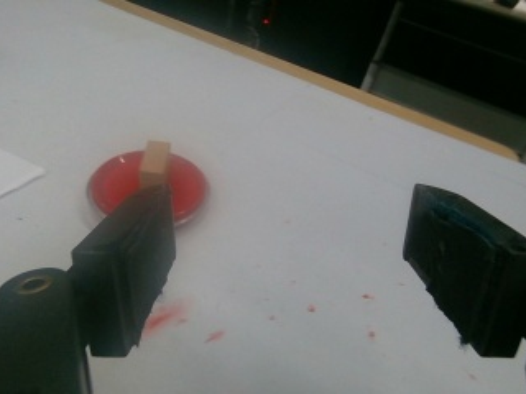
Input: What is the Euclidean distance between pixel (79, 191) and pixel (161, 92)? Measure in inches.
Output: ~6.6 inches
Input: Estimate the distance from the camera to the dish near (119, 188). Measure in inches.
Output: ~9.3 inches
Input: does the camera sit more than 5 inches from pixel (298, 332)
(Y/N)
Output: Y
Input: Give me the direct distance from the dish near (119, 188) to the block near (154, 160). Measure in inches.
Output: ~1.3 inches
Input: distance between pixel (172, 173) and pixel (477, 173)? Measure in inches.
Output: ~12.5 inches
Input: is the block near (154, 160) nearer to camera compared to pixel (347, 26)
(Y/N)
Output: Y
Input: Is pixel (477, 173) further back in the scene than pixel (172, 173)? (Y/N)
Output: Y
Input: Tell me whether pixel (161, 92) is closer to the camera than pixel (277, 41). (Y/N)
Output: Y
